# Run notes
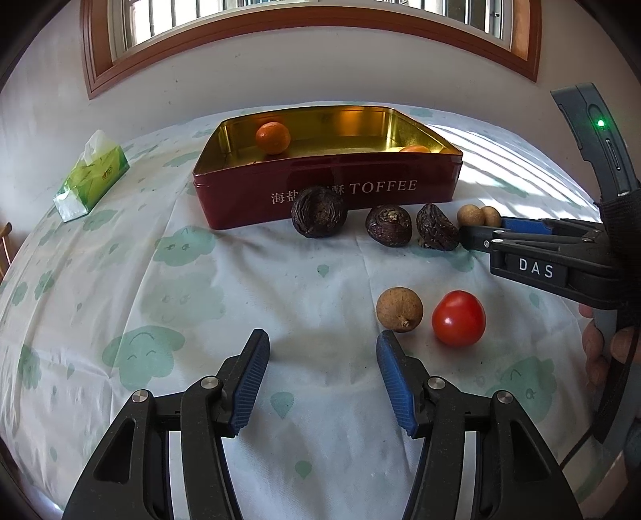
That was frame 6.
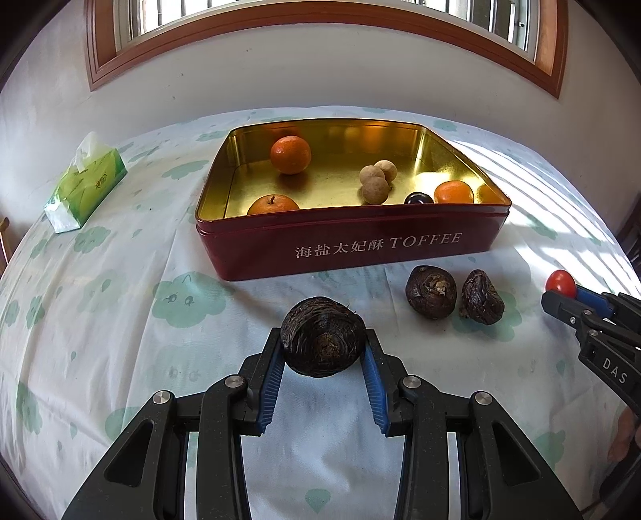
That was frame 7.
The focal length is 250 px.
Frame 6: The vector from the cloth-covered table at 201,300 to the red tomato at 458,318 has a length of 15.0 cm.
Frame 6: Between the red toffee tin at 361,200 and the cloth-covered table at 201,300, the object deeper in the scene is the red toffee tin.
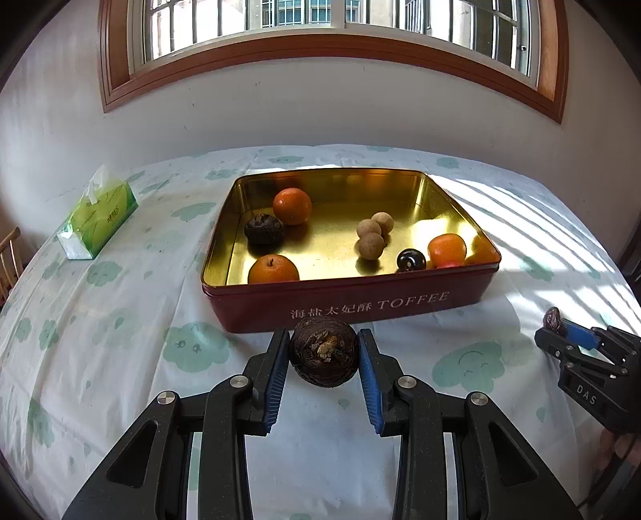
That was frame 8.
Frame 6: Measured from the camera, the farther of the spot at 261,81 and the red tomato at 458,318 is the spot at 261,81.
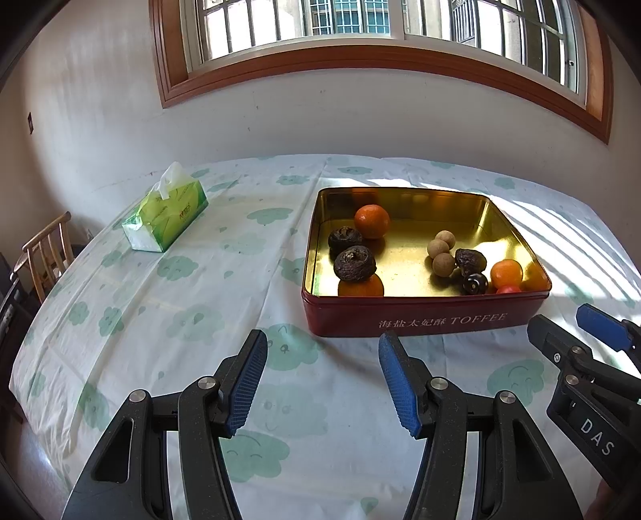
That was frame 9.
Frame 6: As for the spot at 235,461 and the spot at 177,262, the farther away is the spot at 177,262.
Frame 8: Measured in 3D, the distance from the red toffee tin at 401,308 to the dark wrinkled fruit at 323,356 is 9.9 cm.
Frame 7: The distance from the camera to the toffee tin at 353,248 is 15.4 cm.
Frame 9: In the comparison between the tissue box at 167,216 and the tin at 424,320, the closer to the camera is the tin.
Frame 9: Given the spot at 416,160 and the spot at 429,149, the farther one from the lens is the spot at 429,149.
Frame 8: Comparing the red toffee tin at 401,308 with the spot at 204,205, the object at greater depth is the spot at 204,205.
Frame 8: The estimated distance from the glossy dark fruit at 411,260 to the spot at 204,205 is 28.0 cm.
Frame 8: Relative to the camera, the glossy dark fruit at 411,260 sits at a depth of 20.6 cm.
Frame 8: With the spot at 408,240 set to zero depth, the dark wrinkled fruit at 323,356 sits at -15.8 cm.
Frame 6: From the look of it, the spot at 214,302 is 14.3 cm from the camera.
